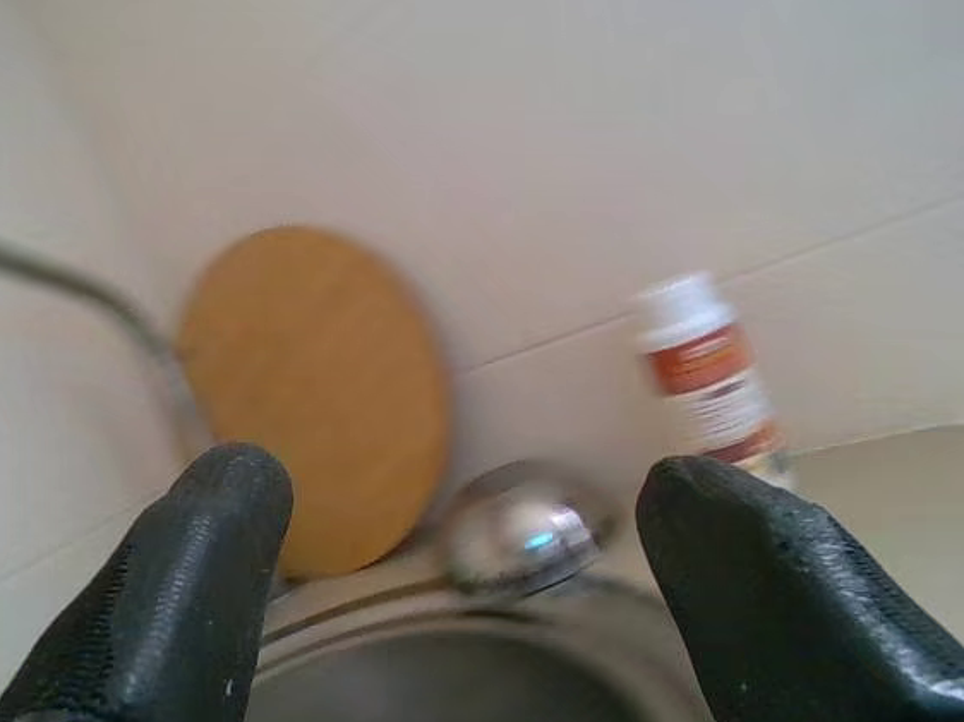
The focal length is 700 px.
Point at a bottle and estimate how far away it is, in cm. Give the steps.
Location: (695, 348)
Edge pixels: (664, 407), (757, 373)
Span in the image = √((757 - 664)² + (407 - 373)²) = 99 px
Actual span ≈ 5.5 cm
Depth = focal length × actual span / span in the image = 700 × 5.5 / 99 = 38.9 cm
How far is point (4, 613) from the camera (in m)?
0.500
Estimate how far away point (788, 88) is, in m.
0.388
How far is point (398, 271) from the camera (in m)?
0.537
